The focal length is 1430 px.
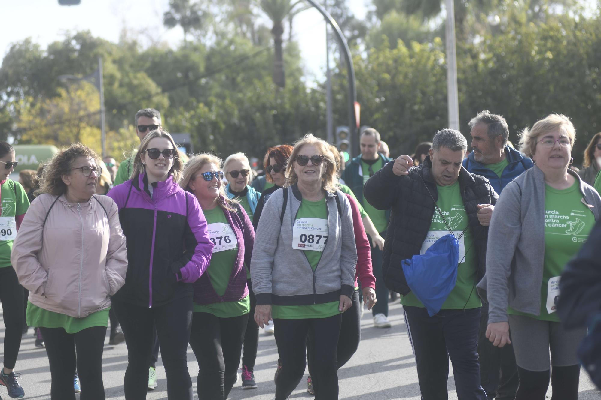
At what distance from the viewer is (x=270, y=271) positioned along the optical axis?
870cm

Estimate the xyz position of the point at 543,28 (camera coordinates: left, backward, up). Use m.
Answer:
(-8.00, -46.94, 5.65)

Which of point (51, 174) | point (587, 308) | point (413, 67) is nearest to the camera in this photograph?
point (587, 308)

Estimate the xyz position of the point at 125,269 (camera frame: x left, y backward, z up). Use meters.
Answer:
(1.06, -8.65, -0.42)

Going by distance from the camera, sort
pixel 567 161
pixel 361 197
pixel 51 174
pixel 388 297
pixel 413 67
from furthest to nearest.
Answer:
1. pixel 413 67
2. pixel 388 297
3. pixel 361 197
4. pixel 51 174
5. pixel 567 161

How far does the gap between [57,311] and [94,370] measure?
0.42m

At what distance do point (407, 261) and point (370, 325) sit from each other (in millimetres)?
8779

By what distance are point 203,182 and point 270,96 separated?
47329 millimetres

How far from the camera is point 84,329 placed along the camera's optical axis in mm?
8414

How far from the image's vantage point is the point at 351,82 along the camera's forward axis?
28.8m

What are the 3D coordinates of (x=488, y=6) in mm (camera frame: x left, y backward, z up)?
(-6796, -51594, 7008)

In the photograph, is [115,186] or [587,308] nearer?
[587,308]

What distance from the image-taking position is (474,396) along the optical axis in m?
8.05

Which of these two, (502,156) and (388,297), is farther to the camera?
(388,297)

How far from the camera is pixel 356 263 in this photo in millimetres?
9211

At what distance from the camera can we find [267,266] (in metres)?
8.66

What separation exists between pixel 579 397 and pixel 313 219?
3022 mm

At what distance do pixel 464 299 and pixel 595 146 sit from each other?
6.05 m

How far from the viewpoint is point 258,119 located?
182 feet

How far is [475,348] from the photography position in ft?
26.8

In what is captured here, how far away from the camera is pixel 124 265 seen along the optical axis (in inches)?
340

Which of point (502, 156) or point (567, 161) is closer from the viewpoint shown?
point (567, 161)

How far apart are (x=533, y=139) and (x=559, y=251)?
2.53 ft
